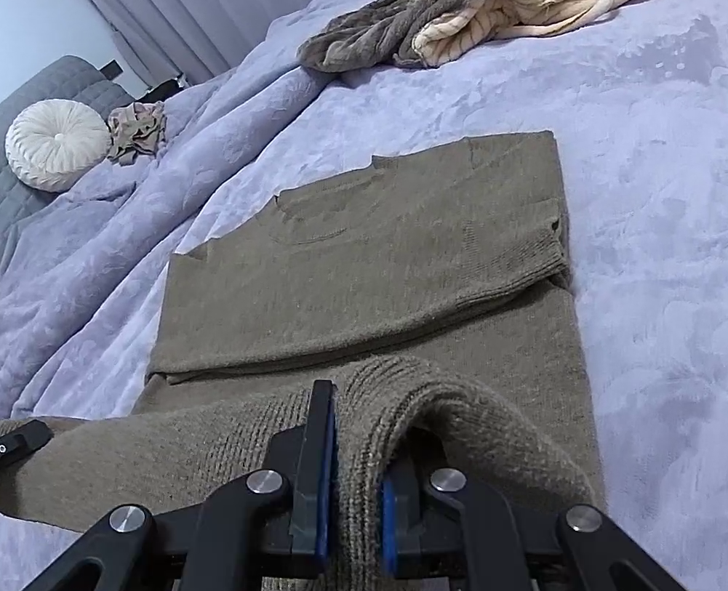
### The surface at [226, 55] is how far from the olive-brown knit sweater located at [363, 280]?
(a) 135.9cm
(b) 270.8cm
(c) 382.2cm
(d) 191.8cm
(d)

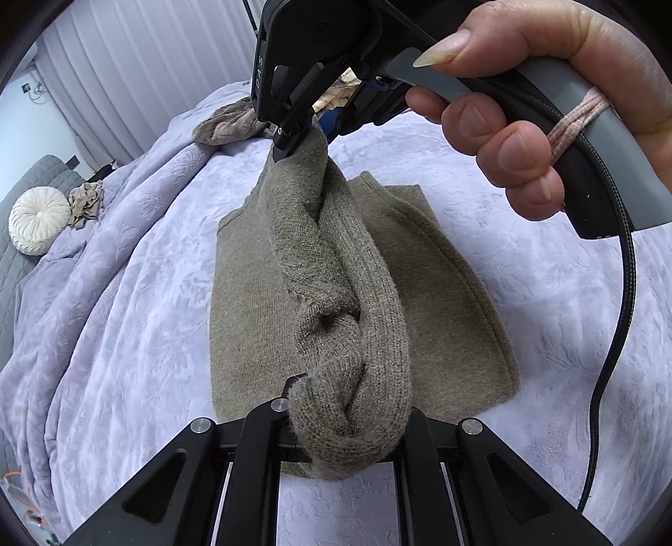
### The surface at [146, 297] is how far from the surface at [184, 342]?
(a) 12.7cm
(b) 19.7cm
(a)

